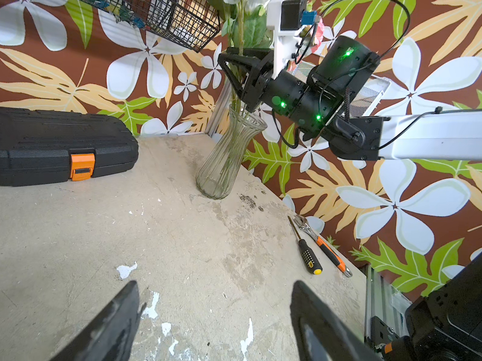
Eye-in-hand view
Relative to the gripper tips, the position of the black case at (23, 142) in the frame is higher.
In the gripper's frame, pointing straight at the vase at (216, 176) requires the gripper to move down.
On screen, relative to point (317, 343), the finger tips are higher.
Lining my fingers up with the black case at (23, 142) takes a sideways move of 30 cm to the left.
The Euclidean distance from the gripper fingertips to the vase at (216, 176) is 42 cm.
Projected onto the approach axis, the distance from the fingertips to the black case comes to 24 cm.
